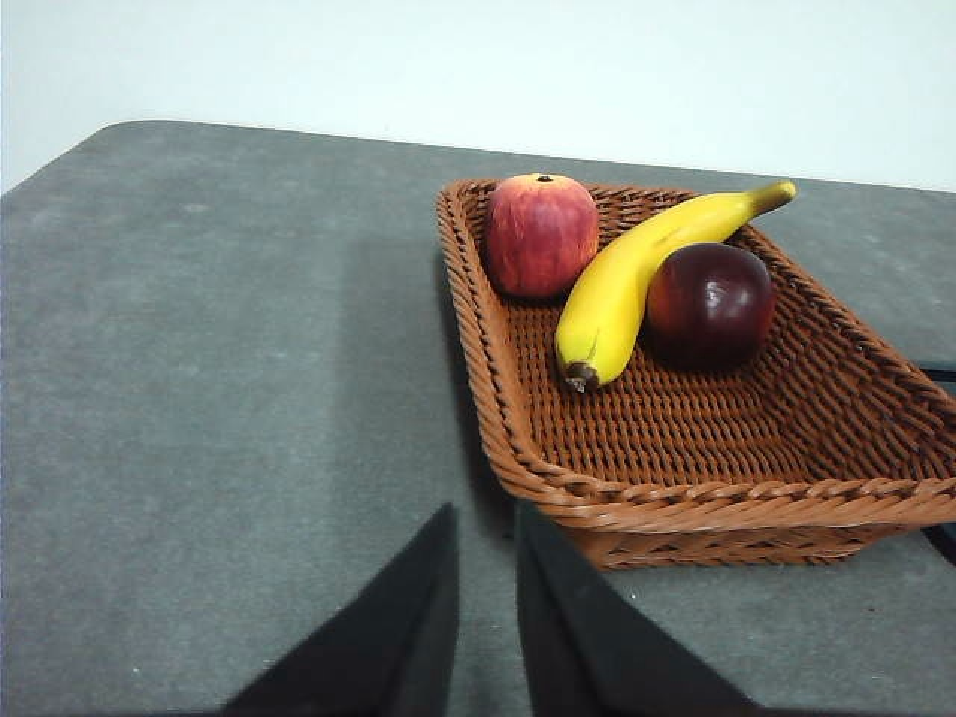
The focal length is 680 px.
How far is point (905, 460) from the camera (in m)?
0.277
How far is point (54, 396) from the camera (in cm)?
31.2
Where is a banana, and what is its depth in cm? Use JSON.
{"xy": [628, 275], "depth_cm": 36.8}
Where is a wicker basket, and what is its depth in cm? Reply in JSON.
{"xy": [672, 433], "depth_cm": 32.6}
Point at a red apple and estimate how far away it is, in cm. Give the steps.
Position in the image: (541, 233)
Edges: (541, 175), (541, 299)
Apparent size = 299 - 175 = 124 px
Physical size ~ 7.2 cm
Depth = focal length * physical size / apparent size = 680 * 7.2 / 124 = 39.5 cm
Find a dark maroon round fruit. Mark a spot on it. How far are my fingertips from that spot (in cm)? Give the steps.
Where the fingertips would meet: at (494, 522), depth ~ 12.3 cm
Dark maroon round fruit: at (710, 299), depth ~ 33.8 cm
Ahead = object depth - fingertip depth = 33.8 - 12.3 = 21.5 cm
Right of the fingertips ~ 10.9 cm
Down from the fingertips ~ -5.9 cm
Total distance = sqrt(ahead**2 + right**2 + down**2) = sqrt(21.5**2 + 10.9**2 + (-5.9)**2) = 24.8 cm
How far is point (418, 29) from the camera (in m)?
0.646
